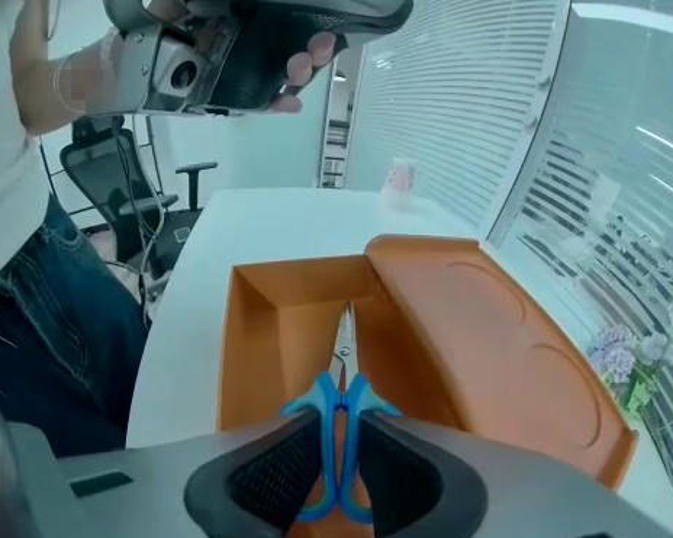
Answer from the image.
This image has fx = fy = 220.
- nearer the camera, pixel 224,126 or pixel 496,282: Pixel 496,282.
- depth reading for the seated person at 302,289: No seated person in view.
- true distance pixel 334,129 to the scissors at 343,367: 211cm.
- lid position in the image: 480,337
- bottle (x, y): Not in frame.
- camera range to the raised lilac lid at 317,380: Not in this picture.
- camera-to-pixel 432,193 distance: 63cm.
